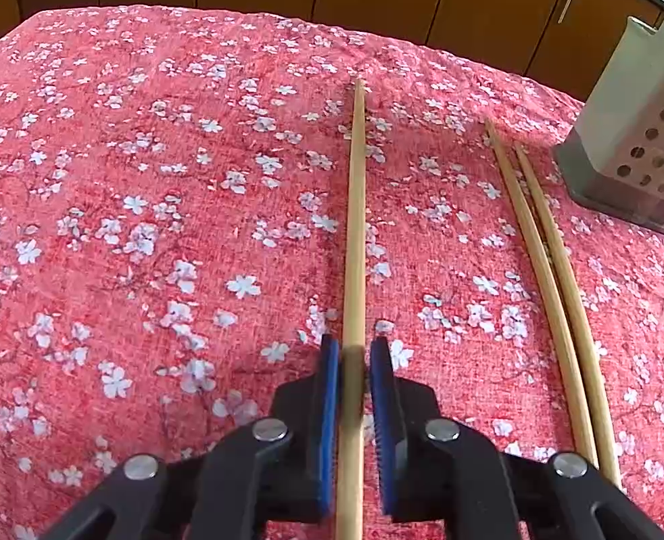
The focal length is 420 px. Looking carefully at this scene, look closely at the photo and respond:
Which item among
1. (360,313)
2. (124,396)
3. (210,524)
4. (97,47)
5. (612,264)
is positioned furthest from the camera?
(97,47)

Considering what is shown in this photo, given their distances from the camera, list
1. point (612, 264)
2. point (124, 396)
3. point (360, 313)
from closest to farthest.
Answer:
point (124, 396) < point (360, 313) < point (612, 264)

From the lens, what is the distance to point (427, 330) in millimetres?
144

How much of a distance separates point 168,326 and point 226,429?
39 mm

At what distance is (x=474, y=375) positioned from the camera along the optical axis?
0.135 m

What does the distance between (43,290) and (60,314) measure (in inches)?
0.53

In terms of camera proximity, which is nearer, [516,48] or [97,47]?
[97,47]

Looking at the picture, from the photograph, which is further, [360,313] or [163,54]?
[163,54]

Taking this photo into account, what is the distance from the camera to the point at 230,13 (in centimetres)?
27.6

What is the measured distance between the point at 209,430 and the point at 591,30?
1.559 metres

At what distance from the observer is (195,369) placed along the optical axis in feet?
0.398

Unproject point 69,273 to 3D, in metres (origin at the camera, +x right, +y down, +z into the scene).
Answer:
(-0.096, 0.002, 0.131)

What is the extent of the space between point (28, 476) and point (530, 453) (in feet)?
0.528

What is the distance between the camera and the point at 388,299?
14.9 cm

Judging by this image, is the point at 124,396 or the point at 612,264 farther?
the point at 612,264

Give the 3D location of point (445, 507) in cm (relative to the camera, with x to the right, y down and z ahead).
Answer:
(2.0, 4.4, 6.5)

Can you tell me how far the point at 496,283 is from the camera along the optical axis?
0.530 feet

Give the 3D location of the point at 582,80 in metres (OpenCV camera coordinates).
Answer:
(0.912, -0.685, 1.204)

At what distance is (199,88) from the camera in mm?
208

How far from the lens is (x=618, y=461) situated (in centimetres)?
11.9

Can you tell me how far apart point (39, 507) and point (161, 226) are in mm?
111

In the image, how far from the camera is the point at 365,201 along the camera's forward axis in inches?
6.94

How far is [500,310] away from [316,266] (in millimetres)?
74
